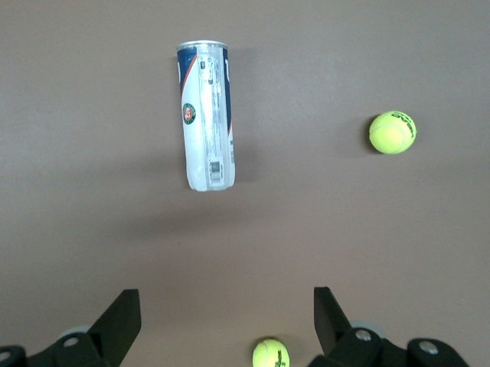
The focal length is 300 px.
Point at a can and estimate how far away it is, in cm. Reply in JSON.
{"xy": [203, 59], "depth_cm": 40.4}
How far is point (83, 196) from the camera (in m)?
0.509
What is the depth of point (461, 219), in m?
0.530
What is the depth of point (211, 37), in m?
0.464
